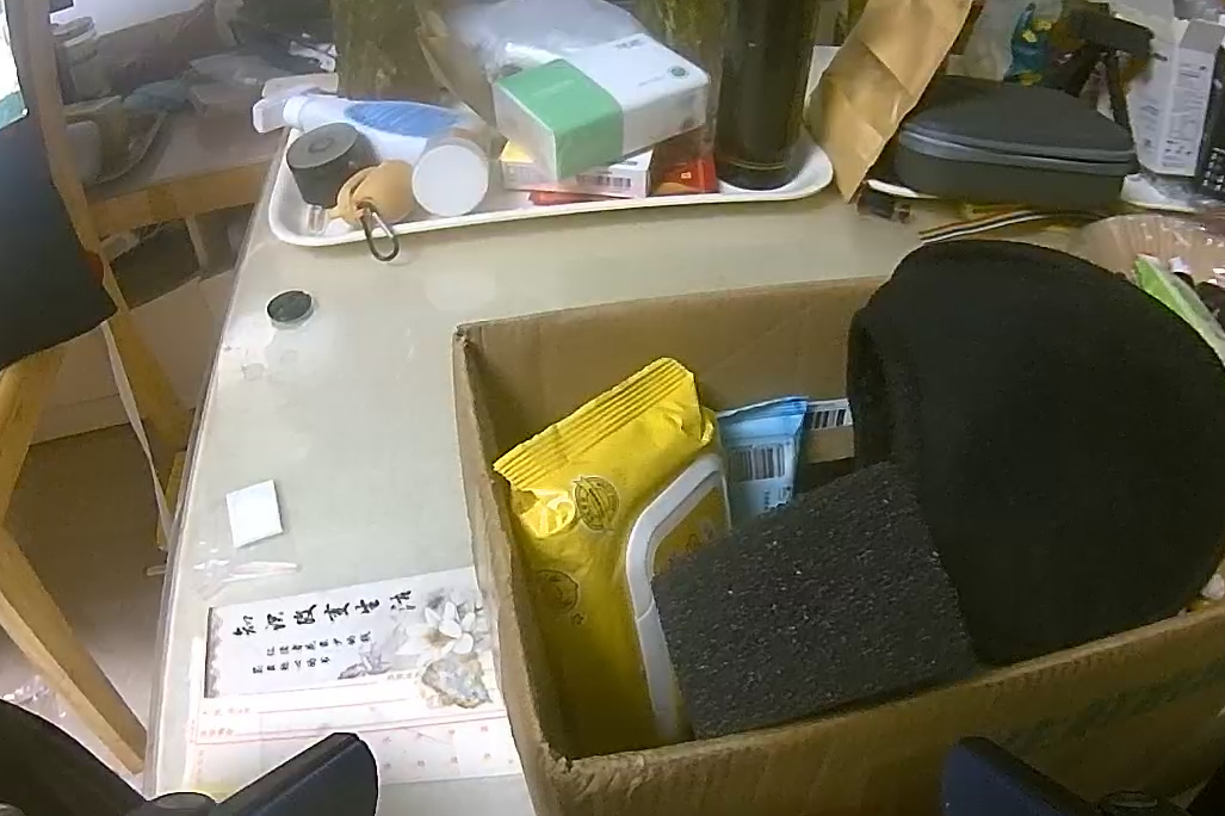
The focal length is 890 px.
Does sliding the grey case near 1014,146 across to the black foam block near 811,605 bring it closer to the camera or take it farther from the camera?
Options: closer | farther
closer
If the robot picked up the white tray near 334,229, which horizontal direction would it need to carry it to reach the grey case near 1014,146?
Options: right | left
right
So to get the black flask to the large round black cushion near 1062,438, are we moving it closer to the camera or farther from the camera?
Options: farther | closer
closer
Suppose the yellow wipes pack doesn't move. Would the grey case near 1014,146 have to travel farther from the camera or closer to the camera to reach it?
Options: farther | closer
closer
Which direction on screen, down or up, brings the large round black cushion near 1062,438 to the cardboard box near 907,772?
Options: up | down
down
